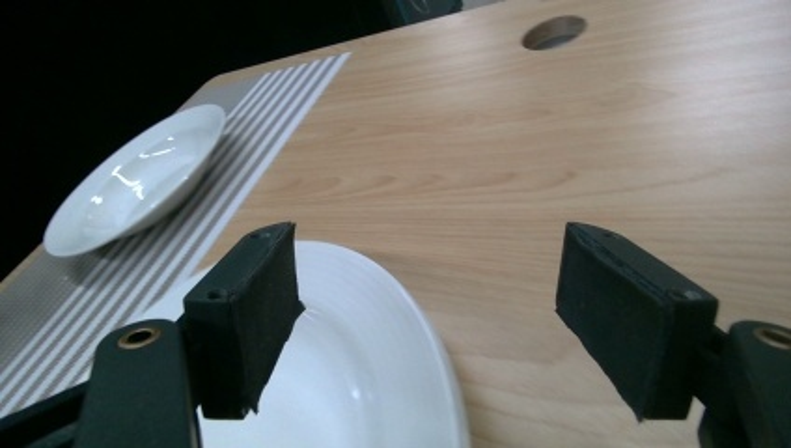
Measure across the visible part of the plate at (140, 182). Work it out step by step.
Real span ~ 19.7 cm
Edge pixels: (49, 251), (224, 120)
Span in pixels = sqrt((224 - 49)**2 + (251 - 120)**2) = 219 px
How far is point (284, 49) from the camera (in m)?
1.372
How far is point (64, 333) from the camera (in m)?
0.336
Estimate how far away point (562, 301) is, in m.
0.095
